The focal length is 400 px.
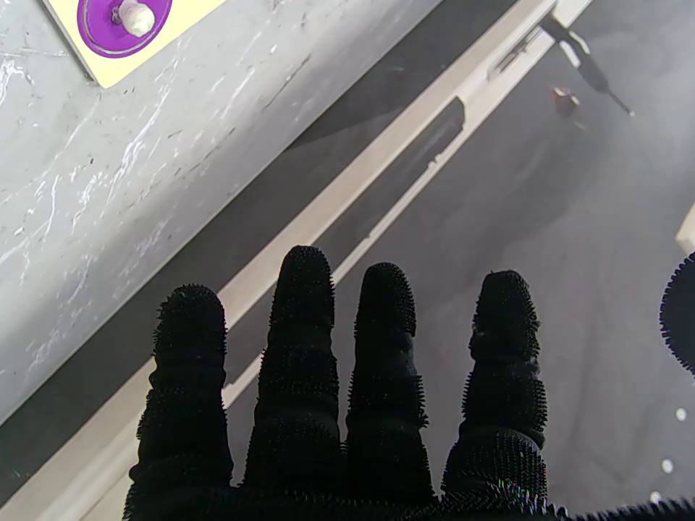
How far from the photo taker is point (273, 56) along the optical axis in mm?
332

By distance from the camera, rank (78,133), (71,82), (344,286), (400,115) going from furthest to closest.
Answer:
1. (400,115)
2. (344,286)
3. (78,133)
4. (71,82)

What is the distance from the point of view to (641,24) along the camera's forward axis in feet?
2.510

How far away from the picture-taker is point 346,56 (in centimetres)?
47.7

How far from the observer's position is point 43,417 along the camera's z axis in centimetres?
42.2

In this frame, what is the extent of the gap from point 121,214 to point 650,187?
85.4cm

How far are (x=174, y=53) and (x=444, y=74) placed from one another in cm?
50.1

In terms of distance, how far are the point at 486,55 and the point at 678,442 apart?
752mm

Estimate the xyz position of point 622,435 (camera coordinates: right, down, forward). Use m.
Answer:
(0.456, 0.291, 0.616)

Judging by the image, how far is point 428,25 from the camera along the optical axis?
24.89 inches

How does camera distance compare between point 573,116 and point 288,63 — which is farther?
point 573,116

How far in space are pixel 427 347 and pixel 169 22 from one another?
1.569 feet

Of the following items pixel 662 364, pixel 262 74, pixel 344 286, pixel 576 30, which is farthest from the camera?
pixel 576 30

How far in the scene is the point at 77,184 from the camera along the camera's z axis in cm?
24.8

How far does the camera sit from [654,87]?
0.751 meters

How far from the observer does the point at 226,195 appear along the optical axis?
0.486 m

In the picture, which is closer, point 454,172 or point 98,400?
point 98,400

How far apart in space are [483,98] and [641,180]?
355 millimetres

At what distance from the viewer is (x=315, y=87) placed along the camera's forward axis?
0.468m

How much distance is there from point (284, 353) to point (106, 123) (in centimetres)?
20.3

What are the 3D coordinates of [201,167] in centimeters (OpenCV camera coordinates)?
(-13.3, -8.5, 37.5)

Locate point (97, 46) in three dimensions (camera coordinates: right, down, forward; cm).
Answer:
(-11.1, -9.5, 18.5)

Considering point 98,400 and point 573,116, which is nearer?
point 98,400
